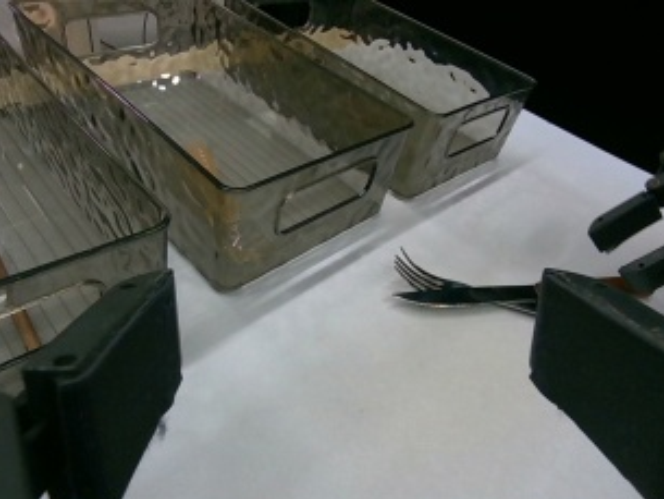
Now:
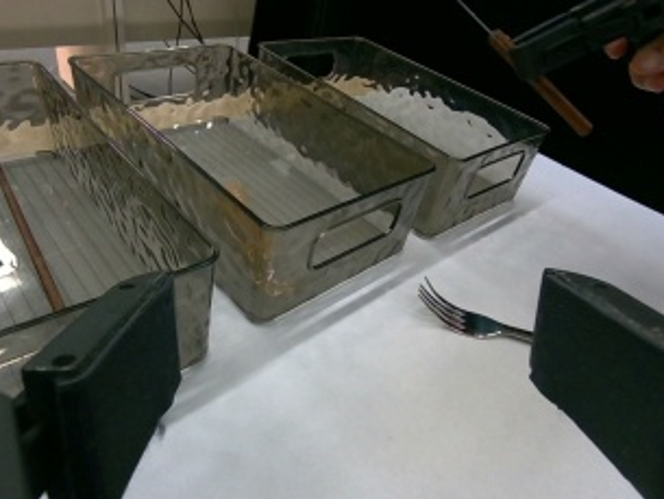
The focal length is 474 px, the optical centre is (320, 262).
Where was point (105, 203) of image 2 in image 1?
[56, 165]
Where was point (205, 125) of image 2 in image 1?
[171, 80]
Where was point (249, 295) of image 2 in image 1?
[212, 262]
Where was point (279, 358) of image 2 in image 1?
[246, 329]
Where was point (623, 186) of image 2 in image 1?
[610, 144]
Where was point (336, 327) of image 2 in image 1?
[307, 295]
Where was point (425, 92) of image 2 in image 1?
[407, 44]
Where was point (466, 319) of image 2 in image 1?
[444, 287]
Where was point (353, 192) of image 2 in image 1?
[327, 151]
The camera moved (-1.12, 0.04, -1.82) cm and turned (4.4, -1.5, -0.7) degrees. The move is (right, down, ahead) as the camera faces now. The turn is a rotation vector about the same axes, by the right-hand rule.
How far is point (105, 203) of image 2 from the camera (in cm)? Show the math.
Same point in image 1: (56, 165)
Lens distortion: small
Without the rotation = (56, 165) rotated by (-4.4, 1.5, 0.7) degrees = (76, 200)
Disparity in x = 76 - 105 = -29 px
Pixels from centre = 76 - 320 = -244 px
Depth = (focal length * move right - pixels from centre * move ahead) / disparity = (474 * (-1.12) - (-244) * (-1.82)) / (-29) = (-530.88 - 444.08) / (-29) = -974.96 / (-29) = 33.6 cm
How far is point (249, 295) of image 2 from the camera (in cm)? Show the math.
Same point in image 1: (212, 262)
Lens distortion: small
Without the rotation = (212, 262) rotated by (-4.4, 1.5, 0.7) degrees = (224, 297)
Disparity in x = 224 - 249 = -25 px
Pixels from centre = 224 - 320 = -96 px
Depth = (focal length * move right - pixels from centre * move ahead) / disparity = (474 * (-1.12) - (-96) * (-1.82)) / (-25) = (-530.88 - 174.72) / (-25) = -705.6 / (-25) = 28.2 cm
